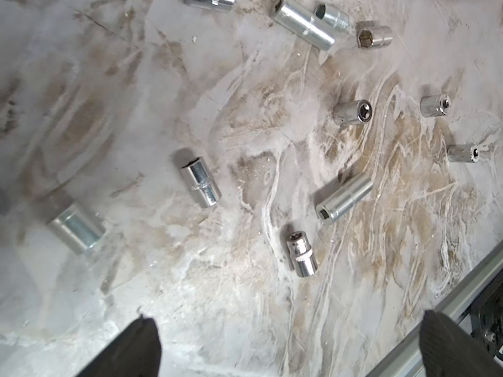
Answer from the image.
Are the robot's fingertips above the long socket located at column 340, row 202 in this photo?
No.

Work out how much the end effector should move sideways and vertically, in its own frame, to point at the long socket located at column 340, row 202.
0.035 m to the right; 0.053 m down.

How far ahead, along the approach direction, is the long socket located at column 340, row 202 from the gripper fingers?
0.132 m.

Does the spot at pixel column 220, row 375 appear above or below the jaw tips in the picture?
Below.

